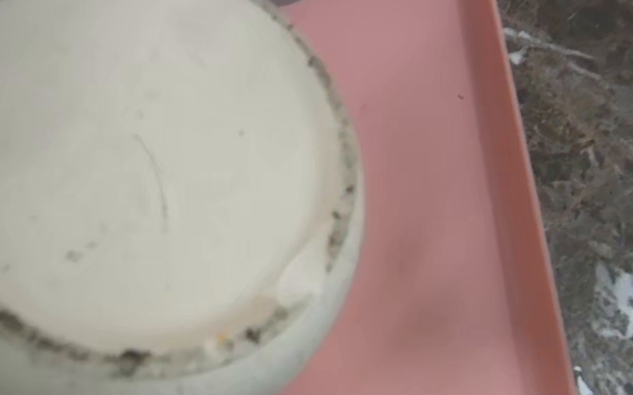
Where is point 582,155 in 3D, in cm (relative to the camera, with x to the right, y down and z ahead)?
(11.7, -1.7, 25.1)

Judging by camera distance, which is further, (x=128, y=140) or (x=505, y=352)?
(x=505, y=352)

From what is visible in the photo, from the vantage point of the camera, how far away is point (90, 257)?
58 mm

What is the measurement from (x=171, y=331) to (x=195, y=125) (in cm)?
3.1

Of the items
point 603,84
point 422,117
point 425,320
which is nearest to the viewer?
point 425,320

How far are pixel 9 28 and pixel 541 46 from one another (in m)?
0.26

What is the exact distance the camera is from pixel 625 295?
0.755ft

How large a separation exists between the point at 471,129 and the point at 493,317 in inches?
3.04

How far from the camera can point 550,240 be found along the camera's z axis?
0.23 metres

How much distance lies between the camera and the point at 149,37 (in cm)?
7.4

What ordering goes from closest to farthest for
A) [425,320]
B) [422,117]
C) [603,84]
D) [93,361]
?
1. [93,361]
2. [425,320]
3. [422,117]
4. [603,84]

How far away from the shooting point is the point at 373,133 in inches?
8.16

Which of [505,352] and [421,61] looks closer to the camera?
[505,352]

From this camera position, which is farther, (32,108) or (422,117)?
(422,117)

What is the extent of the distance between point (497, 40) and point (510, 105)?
0.104 feet

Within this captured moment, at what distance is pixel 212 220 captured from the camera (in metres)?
0.07

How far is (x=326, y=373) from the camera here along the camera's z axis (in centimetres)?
16.3

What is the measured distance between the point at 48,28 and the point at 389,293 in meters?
0.15

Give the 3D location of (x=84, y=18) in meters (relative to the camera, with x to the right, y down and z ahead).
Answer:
(-0.039, -0.028, 0.070)

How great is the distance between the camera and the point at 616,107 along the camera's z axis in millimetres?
273

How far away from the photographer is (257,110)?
0.08 m

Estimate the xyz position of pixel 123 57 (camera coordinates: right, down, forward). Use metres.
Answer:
(-0.032, -0.022, 0.071)
